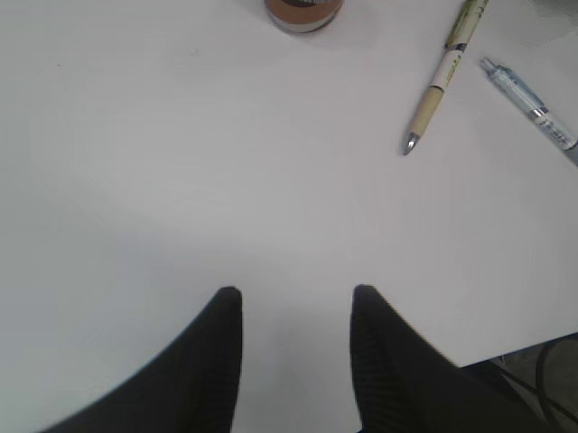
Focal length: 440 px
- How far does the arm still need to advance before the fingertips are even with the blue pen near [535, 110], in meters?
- 0.246 m
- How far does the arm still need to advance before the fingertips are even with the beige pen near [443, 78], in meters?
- 0.241 m
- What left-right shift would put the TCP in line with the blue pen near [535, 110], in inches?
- Right by 7.3 in
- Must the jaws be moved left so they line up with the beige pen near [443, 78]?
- No
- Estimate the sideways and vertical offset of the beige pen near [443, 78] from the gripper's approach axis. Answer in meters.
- Right by 0.110 m, up by 0.039 m
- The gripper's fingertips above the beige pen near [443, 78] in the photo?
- No
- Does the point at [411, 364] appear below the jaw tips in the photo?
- Yes
